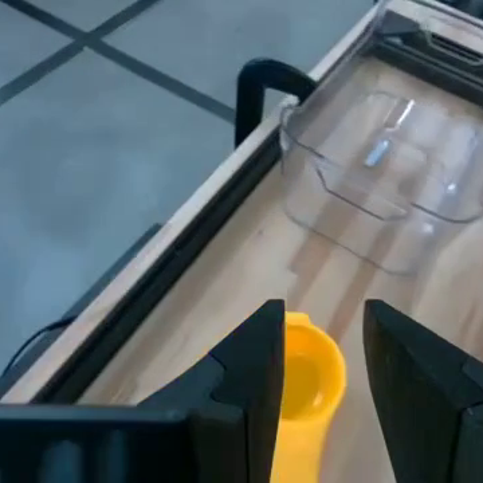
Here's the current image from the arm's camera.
the yellow cup offset from the jaw tips along pointing direction (cm) ... 17.3
Vertical TCP aim correction toward the yellow cup (wrist cam) ... down
